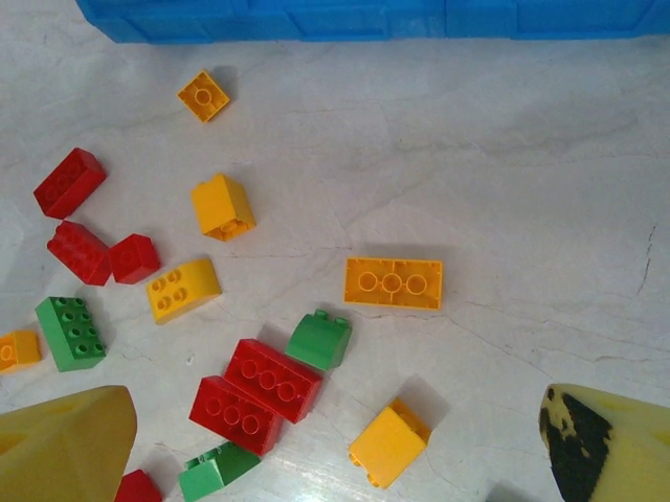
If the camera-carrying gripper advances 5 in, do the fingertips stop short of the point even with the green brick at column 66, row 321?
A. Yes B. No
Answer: A.
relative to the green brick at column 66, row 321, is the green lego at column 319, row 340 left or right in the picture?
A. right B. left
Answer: A.
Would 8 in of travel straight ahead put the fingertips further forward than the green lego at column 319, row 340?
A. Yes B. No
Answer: A.
